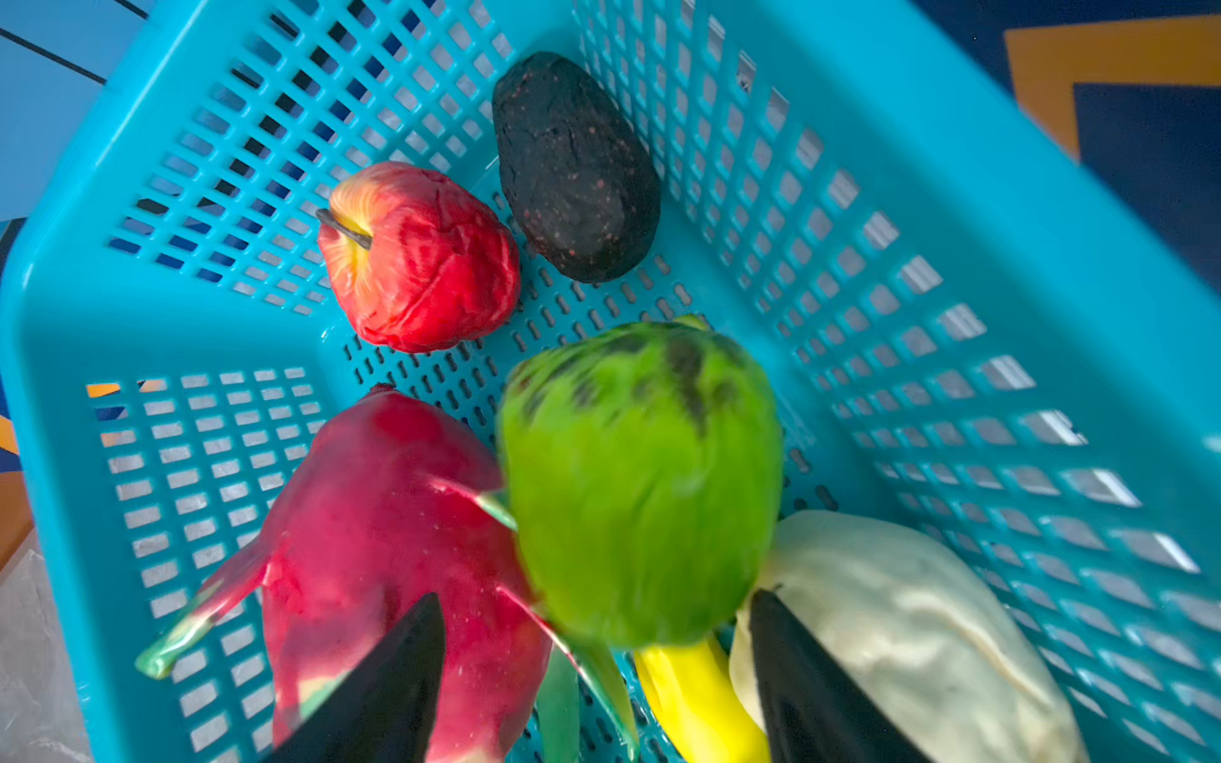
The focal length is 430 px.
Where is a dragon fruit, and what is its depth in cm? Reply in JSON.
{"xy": [376, 529], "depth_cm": 12.0}
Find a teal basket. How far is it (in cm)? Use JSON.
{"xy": [990, 198], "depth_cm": 6.2}
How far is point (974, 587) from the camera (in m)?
0.103
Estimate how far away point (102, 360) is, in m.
0.171
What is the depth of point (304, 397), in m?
0.223
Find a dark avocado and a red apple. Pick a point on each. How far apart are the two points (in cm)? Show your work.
Dark avocado: pixel (573, 166), depth ≈ 13.9 cm
Red apple: pixel (424, 265), depth ≈ 14.8 cm
Offset in the image plane ≈ 5.9 cm
Depth offset = 14.8 − 13.9 = 0.9 cm
Straight-line distance = √(offset in the image plane² + depth offset²) = √(5.9² + 0.9²) = 6.0 cm
